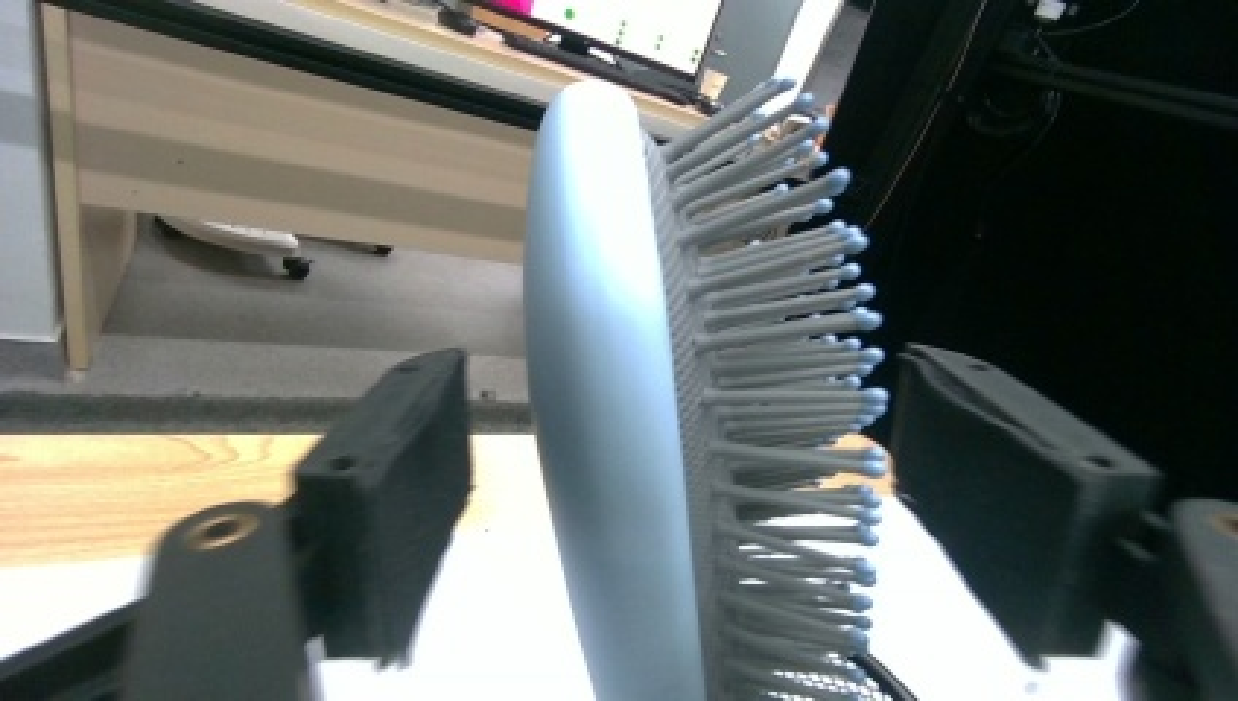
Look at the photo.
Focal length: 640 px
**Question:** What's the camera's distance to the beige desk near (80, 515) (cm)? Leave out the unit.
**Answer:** 25.9

